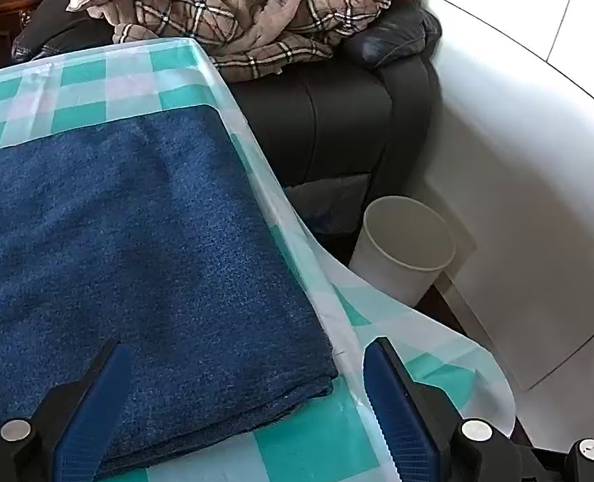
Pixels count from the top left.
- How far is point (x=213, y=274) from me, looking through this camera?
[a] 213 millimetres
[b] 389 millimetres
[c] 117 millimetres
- a
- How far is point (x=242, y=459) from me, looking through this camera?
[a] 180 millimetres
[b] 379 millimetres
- a
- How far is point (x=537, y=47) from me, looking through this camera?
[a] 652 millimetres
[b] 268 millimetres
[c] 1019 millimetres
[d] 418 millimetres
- a
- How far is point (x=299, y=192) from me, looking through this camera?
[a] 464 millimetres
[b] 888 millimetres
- b
